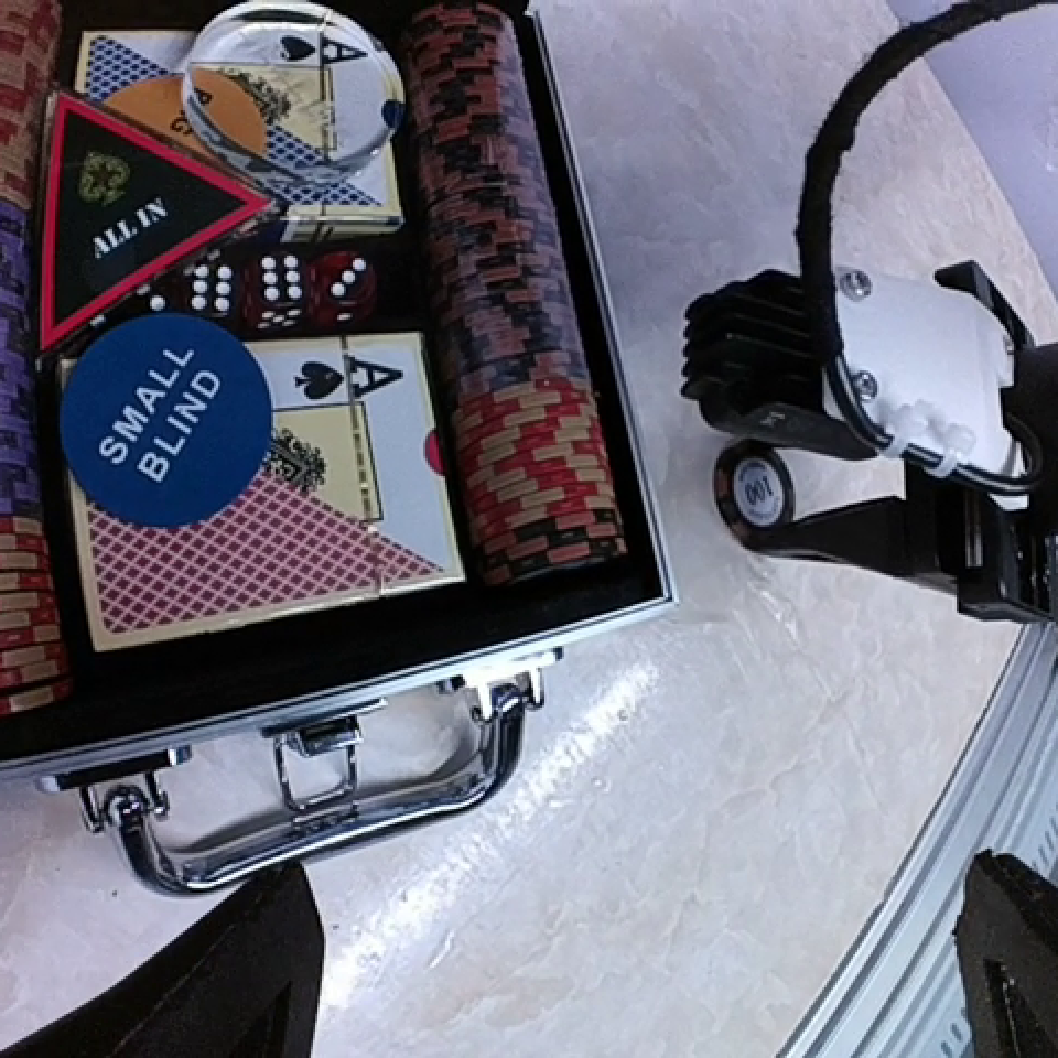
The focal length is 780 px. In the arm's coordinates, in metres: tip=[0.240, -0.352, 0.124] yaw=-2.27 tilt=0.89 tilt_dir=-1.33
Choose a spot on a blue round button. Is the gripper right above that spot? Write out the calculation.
Blue round button: at (166, 406)
Going straight down, the gripper lands at: (382, 816)
Offset right in the picture ≈ -0.061 m
Offset up in the picture ≈ 0.090 m
Picture right, in the arm's axes = (cos(yaw), sin(yaw)) = (cos(-2.27), sin(-2.27)) = (-0.644, -0.765)
Picture up, in the arm's axes = (-sin(yaw), cos(yaw)) = (0.765, -0.644)
Move = offset right * picture right + offset up * picture up = -0.061 * (-0.644, -0.765) + 0.090 * (0.765, -0.644) = (0.108, -0.011) m
Target = tip + move = (0.240, -0.352) + (0.108, -0.011) = (0.348, -0.363) m
Distance to move = sqrt(0.108^2 + (-0.011)^2) = 0.109 m
Lined up (within 0.02 m)? 0.109 >= 0.02, so no
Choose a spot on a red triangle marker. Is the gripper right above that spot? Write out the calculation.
Red triangle marker: at (135, 203)
Going straight down, the gripper lands at: (382, 816)
Offset right in the picture ≈ -0.078 m
Offset up in the picture ≈ 0.132 m
Picture right, in the arm's axes = (cos(yaw), sin(yaw)) = (cos(-2.27), sin(-2.27)) = (-0.644, -0.765)
Picture up, in the arm's axes = (-sin(yaw), cos(yaw)) = (0.765, -0.644)
Move = offset right * picture right + offset up * picture up = -0.078 * (-0.644, -0.765) + 0.132 * (0.765, -0.644) = (0.151, -0.025) m
Target = tip + move = (0.240, -0.352) + (0.151, -0.025) = (0.391, -0.377) m
Distance to move = sqrt(0.151^2 + (-0.025)^2) = 0.153 m
Lined up (within 0.02 m)? 0.153 >= 0.02, so no
